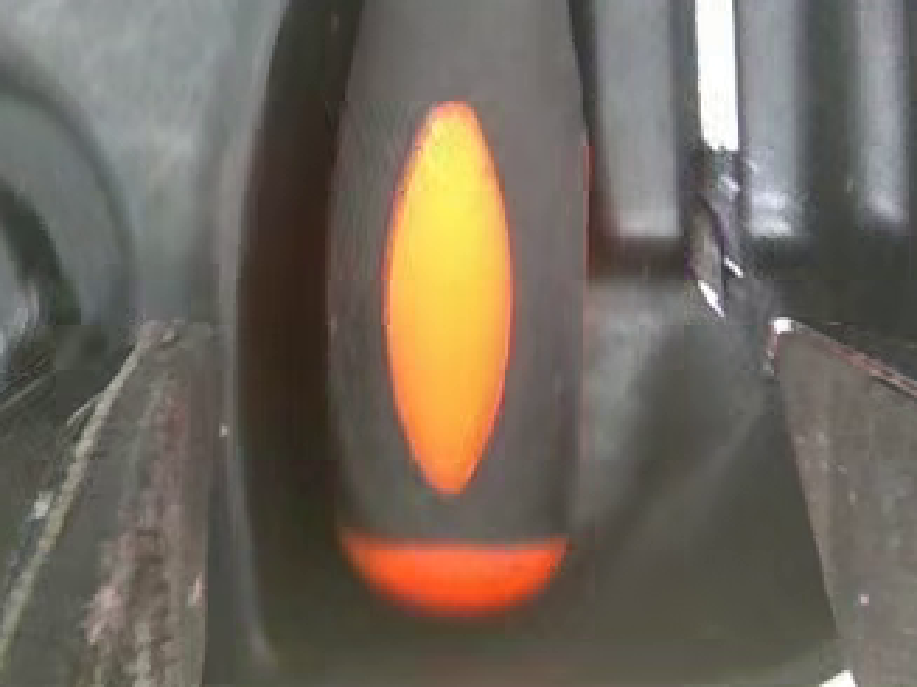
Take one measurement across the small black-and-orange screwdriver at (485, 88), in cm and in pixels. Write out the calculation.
Physical size ≈ 2.2 cm
Edge pixels: (347, 85), (580, 91)
Size in the image = √((580 - 347)² + (91 - 85)²) = 233 px
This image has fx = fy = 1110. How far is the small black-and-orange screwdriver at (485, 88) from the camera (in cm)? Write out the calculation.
Depth = focal length · physical size / size in the image = 1110 · 2.2 / 233 = 10.5 cm
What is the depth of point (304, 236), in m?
0.11
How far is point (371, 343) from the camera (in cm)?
10.1
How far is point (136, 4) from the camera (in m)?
0.11
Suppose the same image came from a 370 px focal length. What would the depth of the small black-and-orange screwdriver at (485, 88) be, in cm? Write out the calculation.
Depth = focal length · physical size / size in the image = 370 · 2.2 / 233 = 3.5 cm
